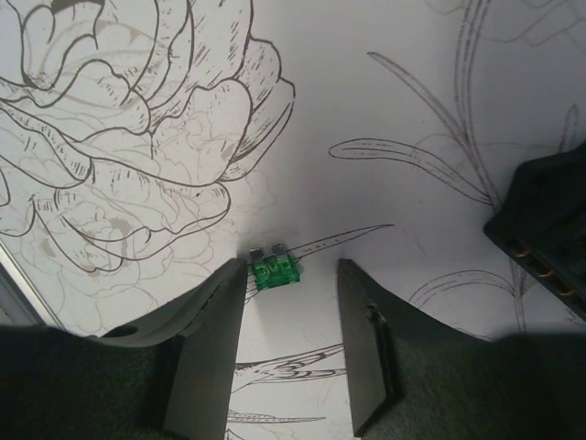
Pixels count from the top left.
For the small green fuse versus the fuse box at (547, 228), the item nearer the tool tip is the small green fuse.
